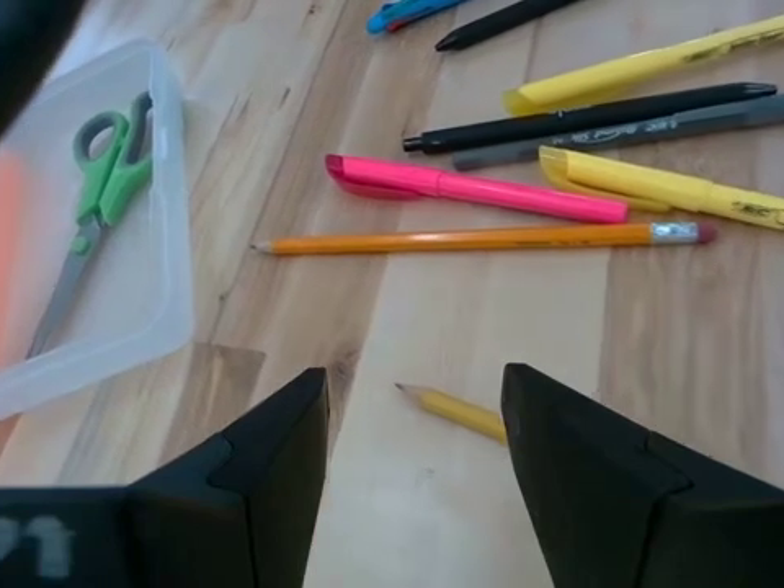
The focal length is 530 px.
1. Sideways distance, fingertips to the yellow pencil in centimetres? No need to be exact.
right: 2 cm
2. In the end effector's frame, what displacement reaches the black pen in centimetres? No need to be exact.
right: 8 cm, up: 5 cm, forward: 13 cm
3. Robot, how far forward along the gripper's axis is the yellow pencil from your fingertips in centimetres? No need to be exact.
about 6 cm
